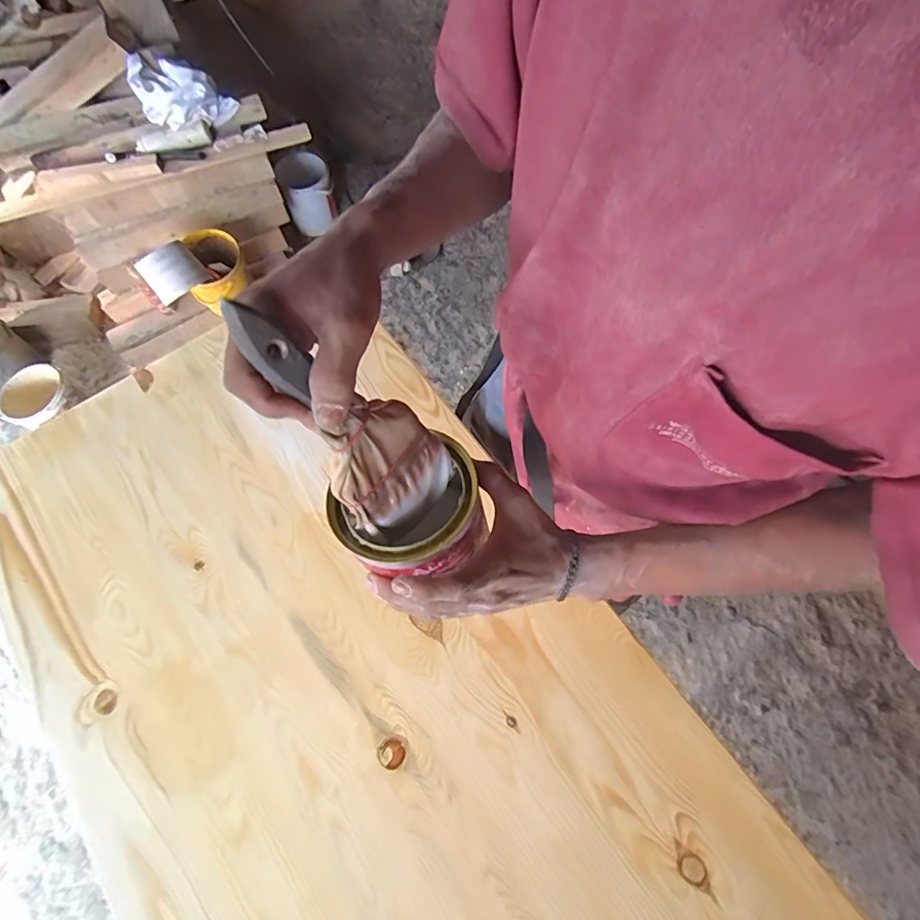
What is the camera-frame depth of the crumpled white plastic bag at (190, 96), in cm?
131.2
